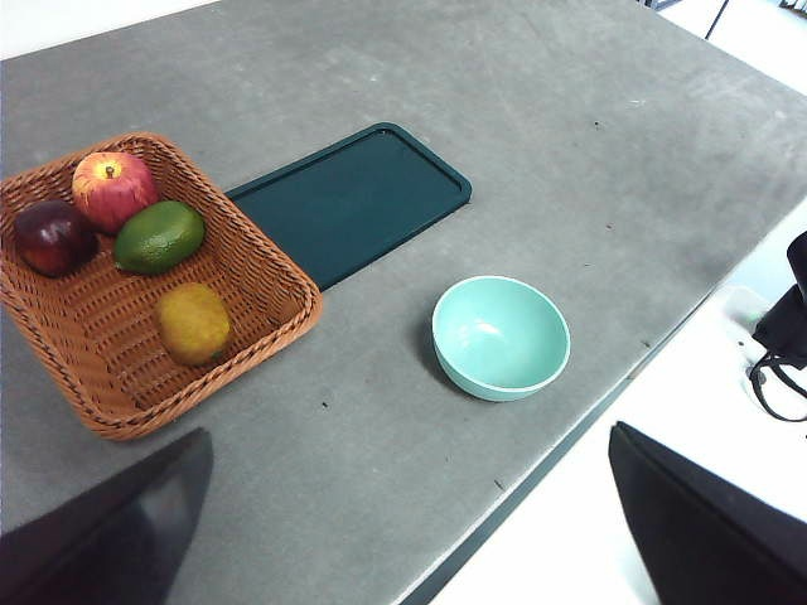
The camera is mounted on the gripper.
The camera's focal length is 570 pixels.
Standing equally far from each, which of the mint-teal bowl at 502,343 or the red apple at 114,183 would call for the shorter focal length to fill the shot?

the mint-teal bowl

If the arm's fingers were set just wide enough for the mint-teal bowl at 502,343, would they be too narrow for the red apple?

no

